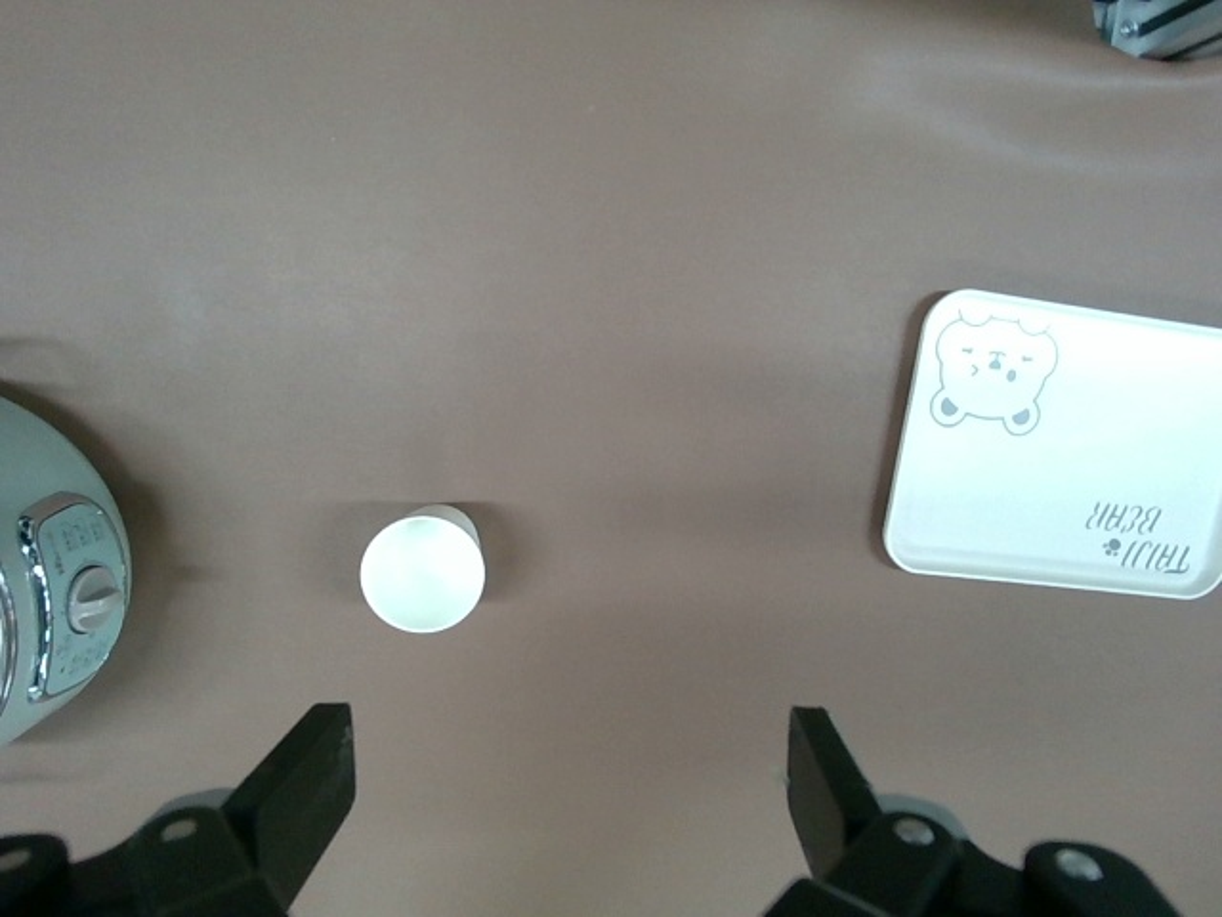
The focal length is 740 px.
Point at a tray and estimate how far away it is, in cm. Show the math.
Pixel: (1058, 463)
Endpoints: (1049, 586), (1076, 308)
Size in pixels = sqrt((1076 - 1049)^2 + (586 - 308)^2) = 279 px
Real size ≈ 22.5 cm
Distance from the camera = focal length * real size / size in pixels = 740 * 22.5 / 279 = 59.7 cm
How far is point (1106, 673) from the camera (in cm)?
63.1
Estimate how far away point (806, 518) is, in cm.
57.8
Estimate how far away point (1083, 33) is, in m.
0.539
